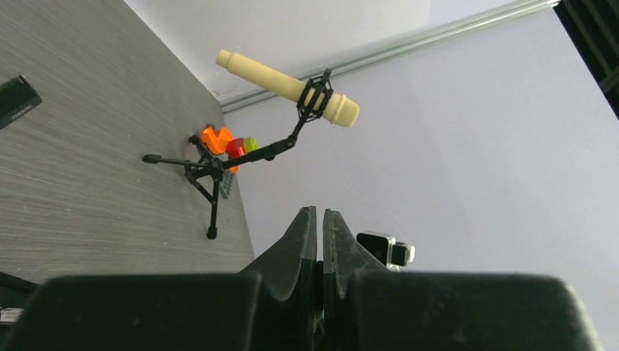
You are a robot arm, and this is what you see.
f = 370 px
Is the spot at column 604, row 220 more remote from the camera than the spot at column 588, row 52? no
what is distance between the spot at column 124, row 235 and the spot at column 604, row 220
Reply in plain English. It's about 908 mm.
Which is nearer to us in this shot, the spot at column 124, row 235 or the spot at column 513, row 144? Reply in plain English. The spot at column 124, row 235 is closer.
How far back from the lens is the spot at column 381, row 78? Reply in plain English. Approximately 965 mm.
